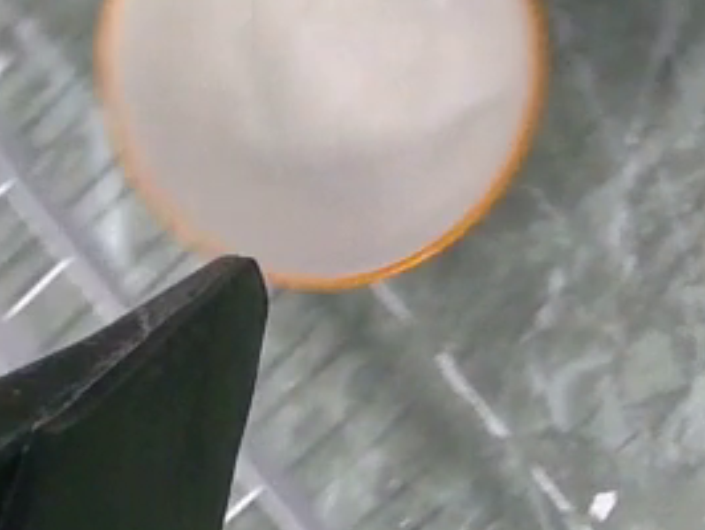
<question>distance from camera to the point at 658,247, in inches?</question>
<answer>11.2in</answer>
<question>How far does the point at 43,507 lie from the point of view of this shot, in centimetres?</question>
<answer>8.7cm</answer>
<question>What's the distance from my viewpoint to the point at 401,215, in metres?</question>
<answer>0.282m</answer>
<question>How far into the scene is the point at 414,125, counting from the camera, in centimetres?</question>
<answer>29.9cm</answer>
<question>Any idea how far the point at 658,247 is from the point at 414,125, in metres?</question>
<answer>0.078m</answer>
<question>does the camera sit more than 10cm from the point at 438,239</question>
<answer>Yes</answer>
